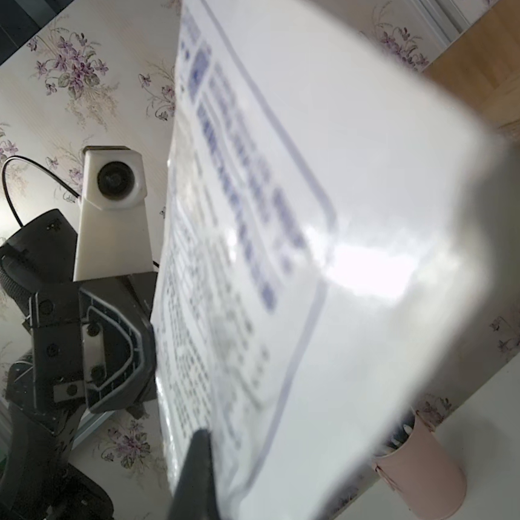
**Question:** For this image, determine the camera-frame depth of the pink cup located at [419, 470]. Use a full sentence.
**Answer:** In this image, the depth of the pink cup located at [419, 470] is roughly 549 mm.

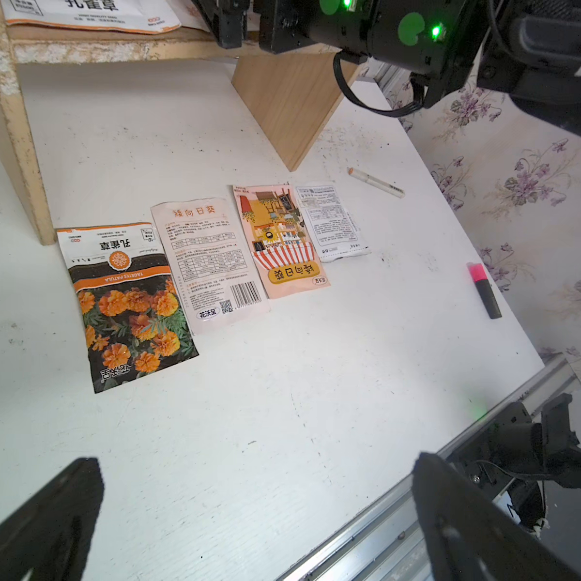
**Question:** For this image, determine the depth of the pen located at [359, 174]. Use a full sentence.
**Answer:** In this image, the depth of the pen located at [359, 174] is roughly 630 mm.

